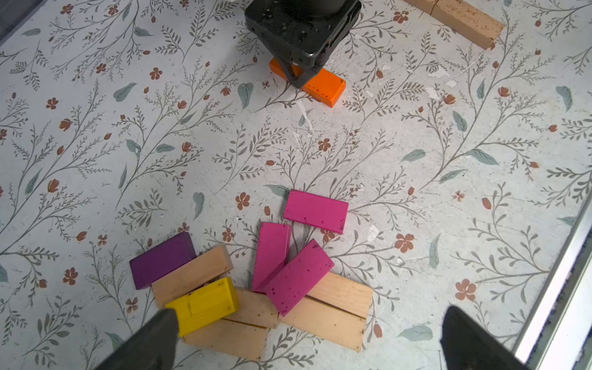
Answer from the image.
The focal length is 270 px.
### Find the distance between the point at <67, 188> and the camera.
~324mm.

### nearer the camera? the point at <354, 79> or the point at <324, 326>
The point at <324, 326>.

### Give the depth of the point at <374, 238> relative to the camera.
~261mm.

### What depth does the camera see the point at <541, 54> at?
~272mm.

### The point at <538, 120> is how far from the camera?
~259mm.

